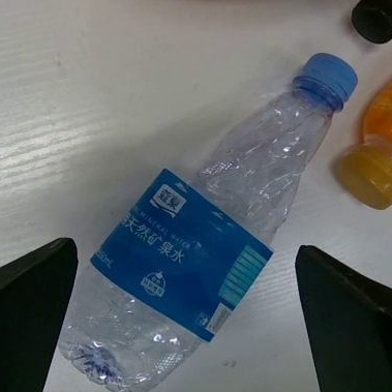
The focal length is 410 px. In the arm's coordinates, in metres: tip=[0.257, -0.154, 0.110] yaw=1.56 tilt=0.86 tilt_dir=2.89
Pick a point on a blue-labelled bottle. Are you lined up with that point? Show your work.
Blue-labelled bottle: at (185, 253)
Where the gripper would land if it went straight down: (158, 231)
Error right in the image ~ 0.014 m
Error up in the image ~ -0.012 m
Image right, in the arm's axes = (cos(yaw), sin(yaw)) = (cos(1.56), sin(1.56)) = (0.011, 1.000)
Image up, in the arm's axes = (-sin(yaw), cos(yaw)) = (-1.000, 0.011)
Move = error right * image right + error up * image up = 0.014 * (0.011, 1.000) + (-0.012) * (-1.000, 0.011) = (0.012, 0.014) m
Target = tip + move = (0.257, -0.154) + (0.012, 0.014) = (0.269, -0.140) m
Length of the move = sqrt(0.012**2 + 0.014**2) = 0.018 m
Lined up (within 0.02 m)? 0.018 < 0.02, so yes
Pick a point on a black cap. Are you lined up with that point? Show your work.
Black cap: at (382, 10)
Where the gripper would land if it went straight down: (158, 231)
Error right in the image ~ 0.126 m
Error up in the image ~ 0.122 m
Image right, in the arm's axes = (cos(yaw), sin(yaw)) = (cos(1.56), sin(1.56)) = (0.011, 1.000)
Image up, in the arm's axes = (-sin(yaw), cos(yaw)) = (-1.000, 0.011)
Move = error right * image right + error up * image up = 0.126 * (0.011, 1.000) + 0.122 * (-1.000, 0.011) = (-0.121, 0.127) m
Target = tip + move = (0.257, -0.154) + (-0.121, 0.127) = (0.136, -0.027) m
Length of the move = sqrt((-0.121)**2 + 0.127**2) = 0.175 m
Lined up (within 0.02 m)? 0.175 >= 0.02, so no
